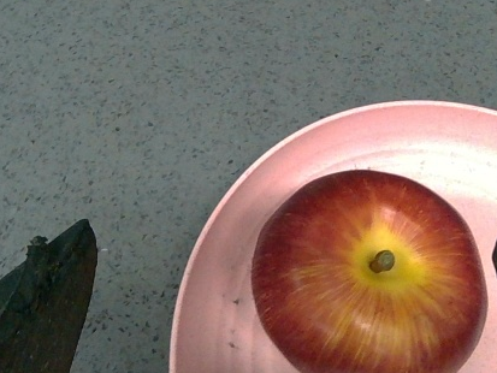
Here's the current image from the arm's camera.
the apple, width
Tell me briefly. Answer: The span of the apple from edge to edge is 7.1 cm.
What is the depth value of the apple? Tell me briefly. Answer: The distance between the lens and the apple is 14.0 cm.
